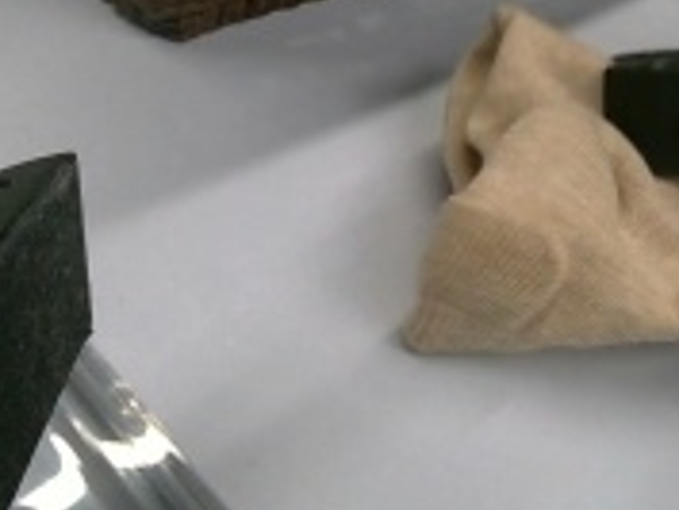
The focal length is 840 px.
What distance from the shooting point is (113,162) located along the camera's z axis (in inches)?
6.56

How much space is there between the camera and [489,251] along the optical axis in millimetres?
152

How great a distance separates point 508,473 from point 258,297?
55 millimetres

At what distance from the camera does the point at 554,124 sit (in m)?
0.167

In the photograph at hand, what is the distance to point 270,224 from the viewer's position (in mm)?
171

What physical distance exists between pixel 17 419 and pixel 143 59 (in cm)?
13.0

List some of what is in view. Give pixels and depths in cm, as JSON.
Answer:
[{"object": "crumpled beige sock", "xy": [542, 212], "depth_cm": 15.2}]

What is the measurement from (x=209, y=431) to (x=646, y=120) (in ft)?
0.359

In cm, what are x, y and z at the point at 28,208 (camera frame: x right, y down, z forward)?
(-2.8, -0.4, 7.4)

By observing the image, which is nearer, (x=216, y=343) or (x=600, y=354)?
(x=216, y=343)

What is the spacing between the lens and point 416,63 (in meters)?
0.224

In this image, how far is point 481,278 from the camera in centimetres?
15.4

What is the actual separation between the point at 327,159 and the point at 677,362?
0.290 feet

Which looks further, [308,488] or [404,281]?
[404,281]

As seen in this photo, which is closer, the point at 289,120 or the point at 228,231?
the point at 228,231

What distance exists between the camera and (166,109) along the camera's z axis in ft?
0.594

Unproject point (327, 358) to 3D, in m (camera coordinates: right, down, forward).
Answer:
(-0.002, 0.019, 0.155)

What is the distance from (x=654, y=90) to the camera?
0.173 meters
